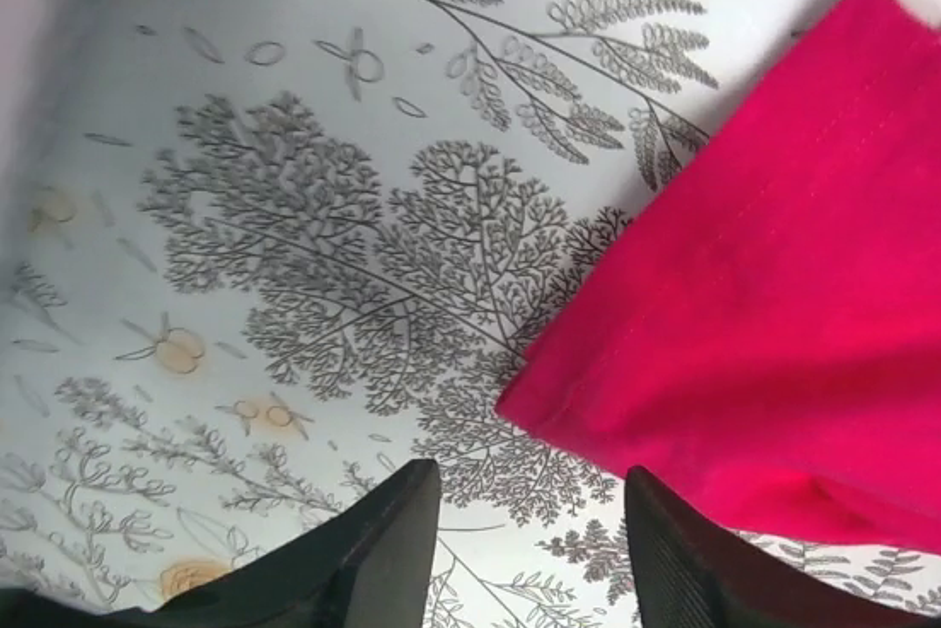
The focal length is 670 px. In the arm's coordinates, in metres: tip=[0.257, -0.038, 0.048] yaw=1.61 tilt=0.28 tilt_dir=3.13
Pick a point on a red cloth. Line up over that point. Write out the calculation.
Red cloth: at (836, 335)
Going straight down, the gripper lands at: (526, 415)
Gap right in the image ≈ 0.070 m
Gap up in the image ≈ 0.025 m
Image right, in the arm's axes = (cos(yaw), sin(yaw)) = (cos(1.61), sin(1.61)) = (-0.039, 0.999)
Image up, in the arm's axes = (-sin(yaw), cos(yaw)) = (-0.999, -0.039)
Move = gap right * image right + gap up * image up = 0.070 * (-0.039, 0.999) + 0.025 * (-0.999, -0.039) = (-0.028, 0.069) m
Target = tip + move = (0.257, -0.038) + (-0.028, 0.069) = (0.229, 0.031) m
Distance to move = sqrt((-0.028)^2 + 0.069^2) = 0.074 m
Lined up to begin with (within 0.02 m)? 0.074 >= 0.02, so no
